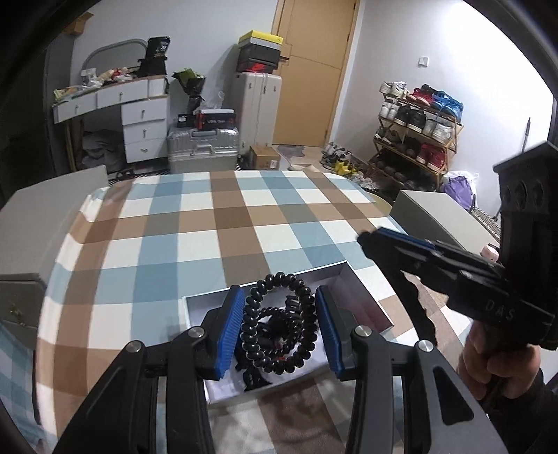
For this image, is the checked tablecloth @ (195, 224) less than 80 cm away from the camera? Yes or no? yes
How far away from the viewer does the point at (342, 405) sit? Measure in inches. About 6.5 in.
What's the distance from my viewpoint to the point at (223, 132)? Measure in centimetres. Maybe 120.9 cm.
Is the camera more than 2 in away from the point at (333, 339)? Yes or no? yes
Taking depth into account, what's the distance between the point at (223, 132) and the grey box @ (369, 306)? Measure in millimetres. Roughly 1324 mm in a straight line.
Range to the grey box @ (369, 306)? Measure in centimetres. Its depth is about 21.0 cm.
